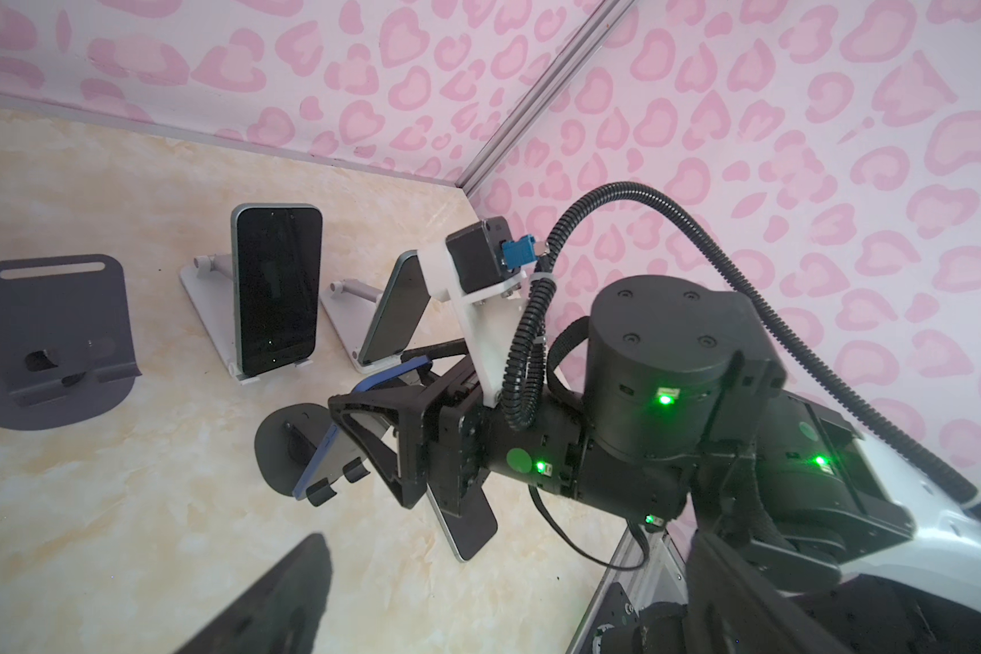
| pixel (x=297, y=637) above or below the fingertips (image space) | below |
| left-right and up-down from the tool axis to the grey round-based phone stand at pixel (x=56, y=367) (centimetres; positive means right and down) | [-29, 4] |
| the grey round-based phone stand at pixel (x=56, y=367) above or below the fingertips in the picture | above |
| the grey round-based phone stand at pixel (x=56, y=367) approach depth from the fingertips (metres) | 0.14 |
